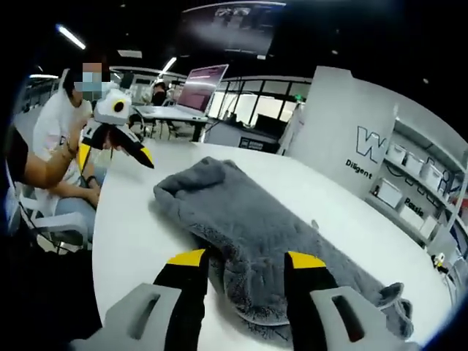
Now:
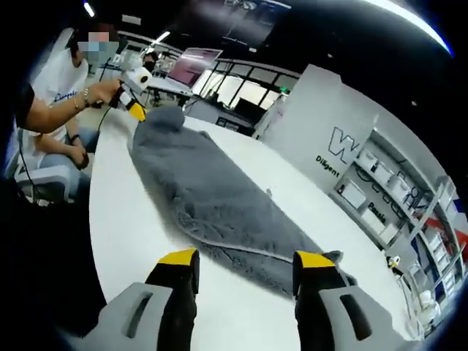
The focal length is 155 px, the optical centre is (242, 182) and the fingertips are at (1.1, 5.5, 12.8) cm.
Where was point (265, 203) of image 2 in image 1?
[314, 241]
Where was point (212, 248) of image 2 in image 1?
[260, 330]
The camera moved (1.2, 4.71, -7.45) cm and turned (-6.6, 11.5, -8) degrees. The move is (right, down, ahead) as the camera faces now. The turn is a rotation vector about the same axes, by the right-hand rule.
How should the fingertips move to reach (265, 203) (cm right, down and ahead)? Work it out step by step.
Same point in image 1: (314, 241)
Lens distortion: too large to triangulate
Depth: about 37.5 cm
Right of the camera: about 5.6 cm
Down from the camera: about 5.3 cm
Offset = (right, down, depth) - fingertips = (5.6, 5.3, 37.5) - (1.1, 5.5, 12.8) = (4.5, -0.2, 24.7) cm
If I closed now, would that point be between the fingertips? no
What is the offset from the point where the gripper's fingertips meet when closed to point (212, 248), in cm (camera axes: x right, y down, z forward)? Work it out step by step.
Same point in image 1: (260, 330)
Lens distortion: too large to triangulate
Depth: about 18.9 cm
Right of the camera: about -4.0 cm
Down from the camera: about 8.9 cm
Offset = (right, down, depth) - fingertips = (-4.0, 8.9, 18.9) - (1.1, 5.5, 12.8) = (-5.1, 3.4, 6.1) cm
If I closed now, would that point be between the fingertips? no
